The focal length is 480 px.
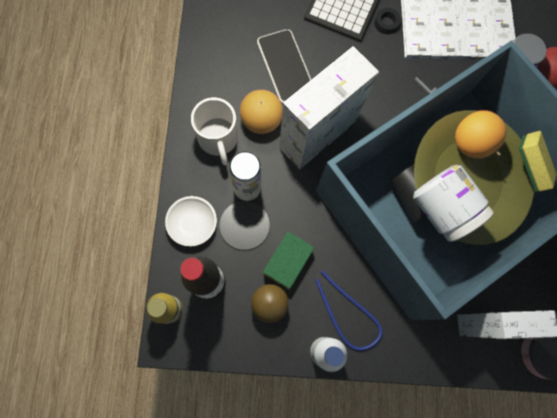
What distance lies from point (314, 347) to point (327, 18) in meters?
0.665

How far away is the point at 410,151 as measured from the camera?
0.959m

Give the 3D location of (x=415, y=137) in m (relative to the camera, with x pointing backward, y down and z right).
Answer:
(-0.966, -0.145, 0.277)

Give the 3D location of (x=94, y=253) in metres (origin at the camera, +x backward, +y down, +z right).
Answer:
(-1.579, 0.148, -0.607)

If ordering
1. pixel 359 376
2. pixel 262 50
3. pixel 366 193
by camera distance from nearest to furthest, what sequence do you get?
pixel 359 376 < pixel 366 193 < pixel 262 50

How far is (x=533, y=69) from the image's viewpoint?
32.40 inches

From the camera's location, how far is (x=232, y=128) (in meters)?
0.872

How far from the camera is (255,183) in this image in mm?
831

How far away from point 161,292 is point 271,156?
33.5 centimetres

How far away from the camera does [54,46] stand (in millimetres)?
1751

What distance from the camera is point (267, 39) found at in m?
1.001

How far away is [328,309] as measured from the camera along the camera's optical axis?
0.878 meters

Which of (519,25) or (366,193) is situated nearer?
(366,193)

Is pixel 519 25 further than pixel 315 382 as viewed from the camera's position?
No

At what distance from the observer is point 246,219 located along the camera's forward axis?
0.914 m

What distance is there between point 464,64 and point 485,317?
1.771ft

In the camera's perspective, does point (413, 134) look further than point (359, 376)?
Yes

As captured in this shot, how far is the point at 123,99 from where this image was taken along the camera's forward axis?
1711mm

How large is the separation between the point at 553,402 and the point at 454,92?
3.852ft

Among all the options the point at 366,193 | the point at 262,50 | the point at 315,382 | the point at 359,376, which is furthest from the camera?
the point at 315,382

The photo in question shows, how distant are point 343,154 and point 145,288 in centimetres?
101.1

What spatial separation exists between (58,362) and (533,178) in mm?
1416

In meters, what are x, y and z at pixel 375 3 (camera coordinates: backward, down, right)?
(-1.024, -0.438, 0.208)
